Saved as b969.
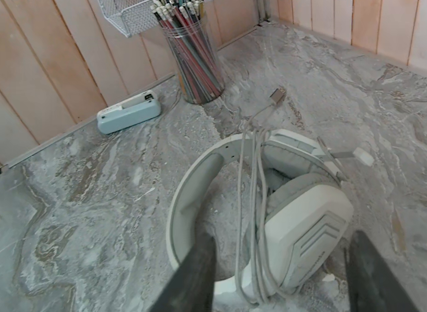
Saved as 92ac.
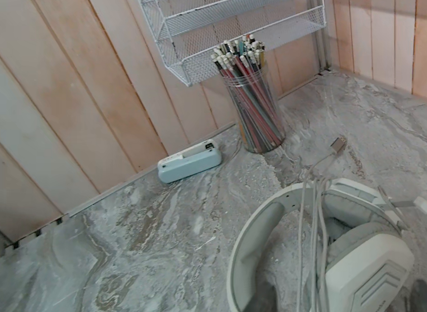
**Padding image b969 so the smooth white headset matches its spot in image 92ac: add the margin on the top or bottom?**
Top

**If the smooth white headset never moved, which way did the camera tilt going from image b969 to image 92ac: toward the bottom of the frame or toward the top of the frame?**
Toward the top of the frame

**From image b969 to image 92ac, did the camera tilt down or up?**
Up

